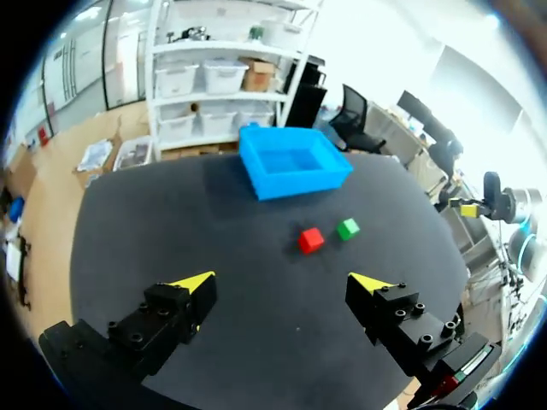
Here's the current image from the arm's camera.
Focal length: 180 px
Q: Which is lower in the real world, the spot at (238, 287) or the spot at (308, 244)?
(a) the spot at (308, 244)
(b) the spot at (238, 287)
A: b
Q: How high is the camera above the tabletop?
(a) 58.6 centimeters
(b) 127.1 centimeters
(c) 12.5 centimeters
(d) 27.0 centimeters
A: d
